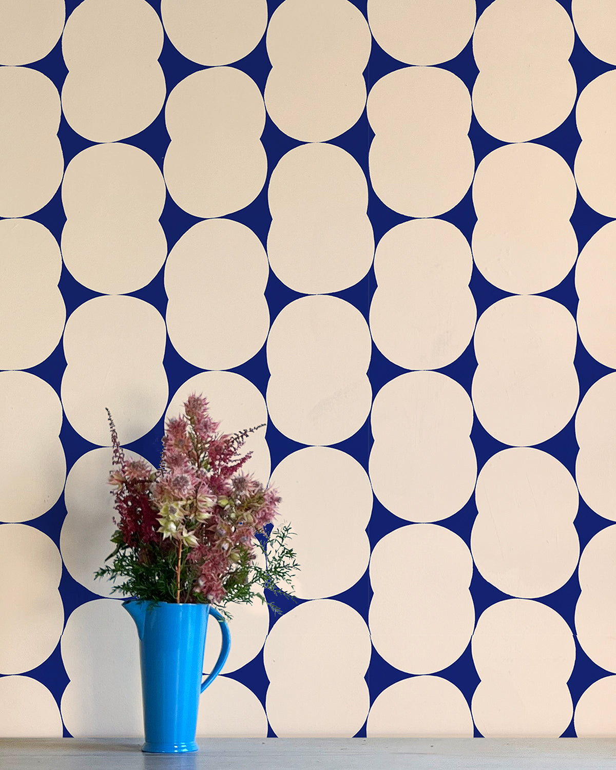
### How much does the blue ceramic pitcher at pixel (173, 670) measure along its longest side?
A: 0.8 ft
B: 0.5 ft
A

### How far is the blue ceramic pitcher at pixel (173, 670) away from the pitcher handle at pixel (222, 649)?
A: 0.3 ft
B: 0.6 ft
A

